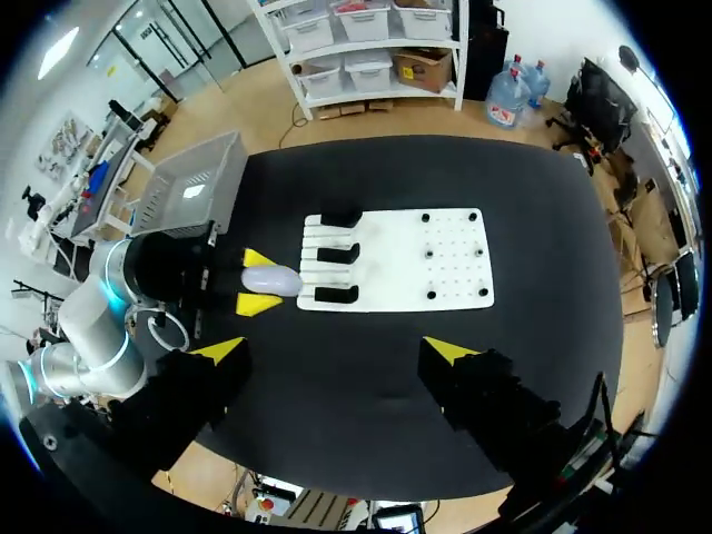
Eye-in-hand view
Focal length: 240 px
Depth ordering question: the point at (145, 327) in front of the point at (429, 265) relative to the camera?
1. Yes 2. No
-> 2
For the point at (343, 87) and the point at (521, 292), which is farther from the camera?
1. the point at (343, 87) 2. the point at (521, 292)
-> 1
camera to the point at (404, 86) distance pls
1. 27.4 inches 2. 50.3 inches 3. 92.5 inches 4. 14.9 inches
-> 2
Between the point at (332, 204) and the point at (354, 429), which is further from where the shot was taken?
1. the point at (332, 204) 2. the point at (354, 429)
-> 1
